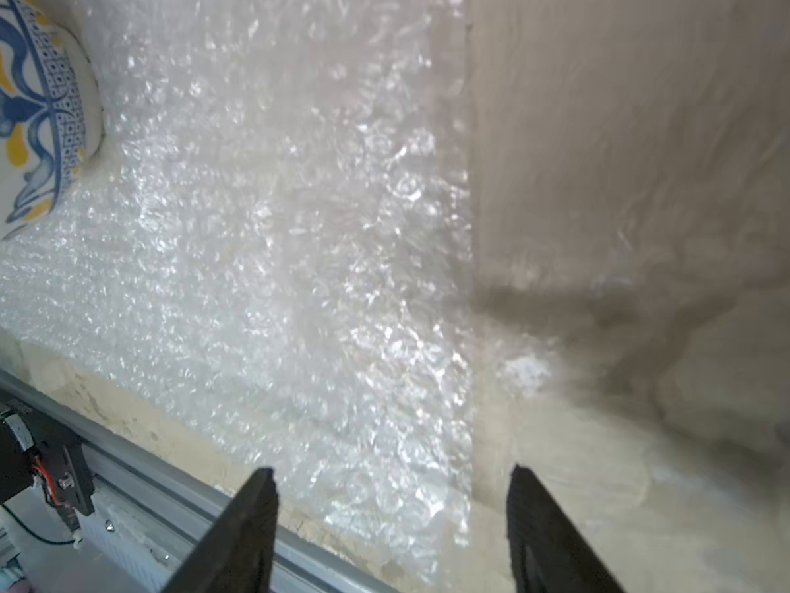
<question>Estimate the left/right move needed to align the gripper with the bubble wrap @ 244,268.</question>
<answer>About 5.8 cm left, I think.</answer>
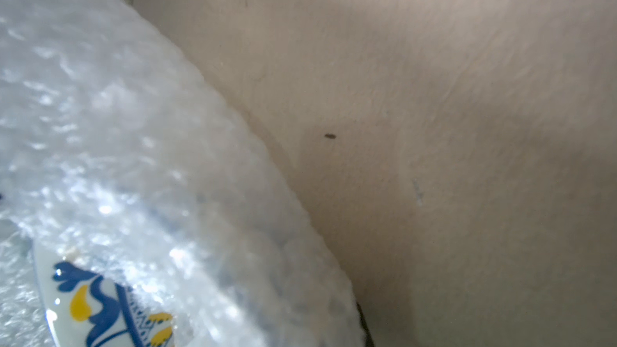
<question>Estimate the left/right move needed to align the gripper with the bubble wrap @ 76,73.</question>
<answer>About 5.9 cm left, I think.</answer>
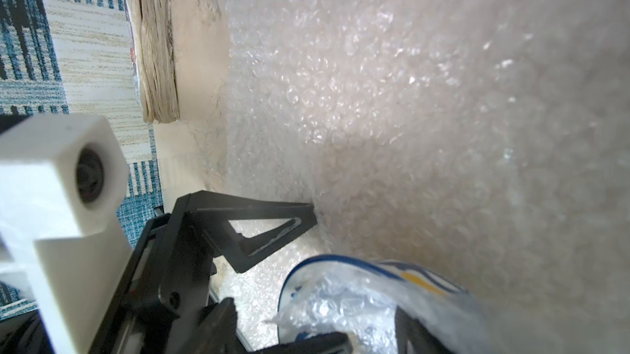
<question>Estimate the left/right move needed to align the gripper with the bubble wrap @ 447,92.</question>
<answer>About 5.4 cm right, I think.</answer>
